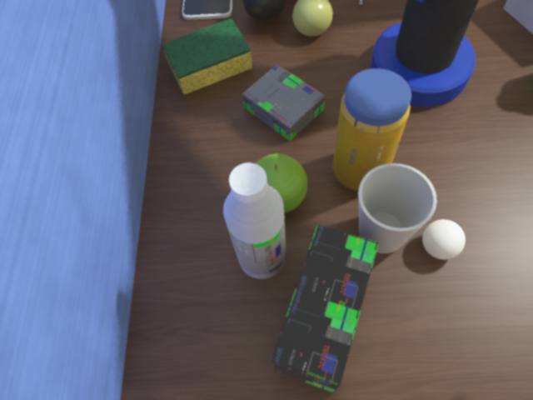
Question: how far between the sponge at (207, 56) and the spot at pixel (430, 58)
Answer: 11.3 inches

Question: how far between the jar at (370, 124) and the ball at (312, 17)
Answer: 10.5 inches

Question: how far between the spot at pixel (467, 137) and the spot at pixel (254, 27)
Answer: 13.6 inches

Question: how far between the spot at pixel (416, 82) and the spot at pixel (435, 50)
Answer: 1.8 inches

